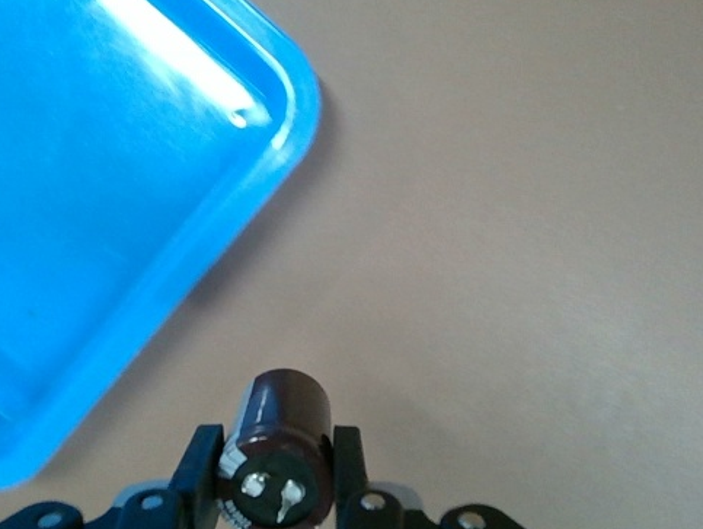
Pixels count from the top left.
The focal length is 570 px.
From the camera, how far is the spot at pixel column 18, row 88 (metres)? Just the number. 0.265
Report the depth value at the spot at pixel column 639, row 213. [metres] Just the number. 0.275
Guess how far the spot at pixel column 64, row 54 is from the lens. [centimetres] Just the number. 26.3
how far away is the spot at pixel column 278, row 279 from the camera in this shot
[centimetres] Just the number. 27.6
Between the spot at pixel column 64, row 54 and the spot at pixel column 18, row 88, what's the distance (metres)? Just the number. 0.029
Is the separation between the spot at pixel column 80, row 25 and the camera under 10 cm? no
